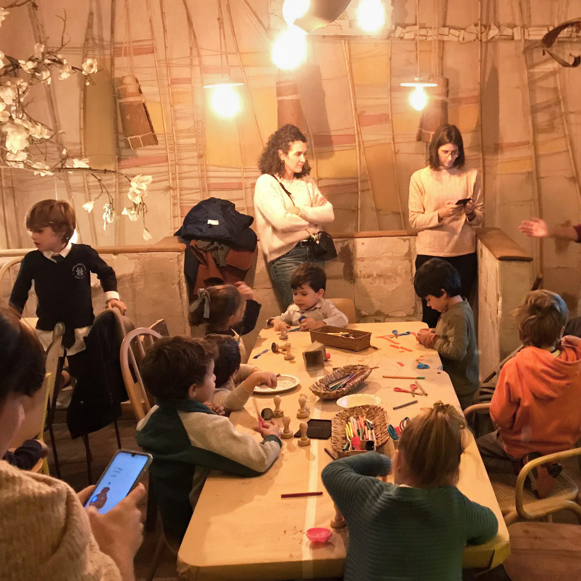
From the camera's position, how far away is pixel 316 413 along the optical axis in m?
2.24

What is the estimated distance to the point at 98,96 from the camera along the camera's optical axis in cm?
564

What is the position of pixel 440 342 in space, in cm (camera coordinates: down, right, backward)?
(24, 70, -293)

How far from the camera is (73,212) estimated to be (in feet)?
11.2

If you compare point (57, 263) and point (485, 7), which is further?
point (485, 7)

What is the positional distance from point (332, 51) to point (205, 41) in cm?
112

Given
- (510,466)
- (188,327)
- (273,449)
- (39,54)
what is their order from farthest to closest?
(188,327) > (39,54) > (510,466) > (273,449)

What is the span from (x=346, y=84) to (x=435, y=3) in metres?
1.00

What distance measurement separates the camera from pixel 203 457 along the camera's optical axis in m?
1.86

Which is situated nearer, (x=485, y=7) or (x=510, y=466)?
(x=510, y=466)

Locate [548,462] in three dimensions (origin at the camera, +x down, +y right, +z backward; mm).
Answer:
(584, 877, -2143)

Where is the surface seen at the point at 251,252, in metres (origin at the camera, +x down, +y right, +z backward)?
(-0.27, -0.27, -4.43)

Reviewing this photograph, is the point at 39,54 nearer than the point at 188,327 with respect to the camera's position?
Yes

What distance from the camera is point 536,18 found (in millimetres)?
5363

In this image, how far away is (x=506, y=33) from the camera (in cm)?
541

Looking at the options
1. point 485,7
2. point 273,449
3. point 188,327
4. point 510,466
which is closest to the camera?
point 273,449

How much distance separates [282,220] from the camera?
4.09 metres

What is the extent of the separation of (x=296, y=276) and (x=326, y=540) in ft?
6.73

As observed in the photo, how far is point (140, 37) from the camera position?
554 cm

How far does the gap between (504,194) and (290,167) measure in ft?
7.79

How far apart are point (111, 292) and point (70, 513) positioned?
2610 mm

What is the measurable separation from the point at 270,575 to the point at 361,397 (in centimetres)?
93

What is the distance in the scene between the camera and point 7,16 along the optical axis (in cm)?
557
